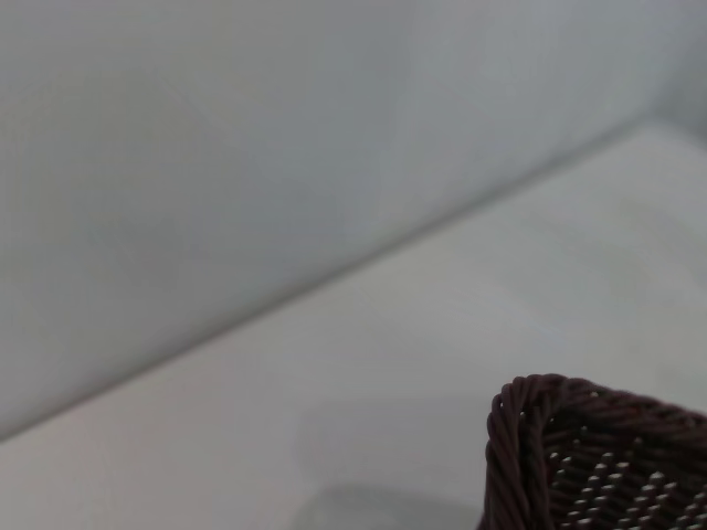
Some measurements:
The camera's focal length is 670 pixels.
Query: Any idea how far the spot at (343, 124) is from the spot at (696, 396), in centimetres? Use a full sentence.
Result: The spot at (343, 124) and the spot at (696, 396) are 27.1 centimeters apart.
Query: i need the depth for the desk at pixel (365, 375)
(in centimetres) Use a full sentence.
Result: From where the picture was taken, the desk at pixel (365, 375) is about 39.7 centimeters away.
